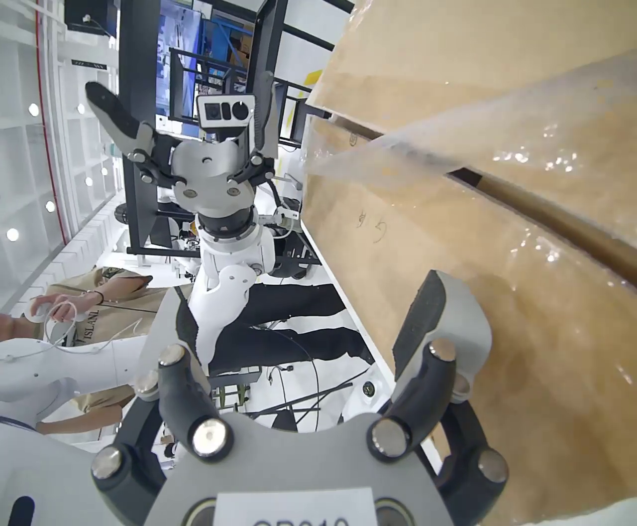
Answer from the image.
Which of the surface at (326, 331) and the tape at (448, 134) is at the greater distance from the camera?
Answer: surface at (326, 331)
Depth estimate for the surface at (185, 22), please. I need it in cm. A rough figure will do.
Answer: 230
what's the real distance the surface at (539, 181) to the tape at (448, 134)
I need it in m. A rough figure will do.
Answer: 0.04
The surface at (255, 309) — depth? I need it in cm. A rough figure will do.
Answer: 92
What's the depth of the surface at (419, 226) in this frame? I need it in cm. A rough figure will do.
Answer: 13
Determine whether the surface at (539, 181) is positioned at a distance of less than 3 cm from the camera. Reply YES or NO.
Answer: NO
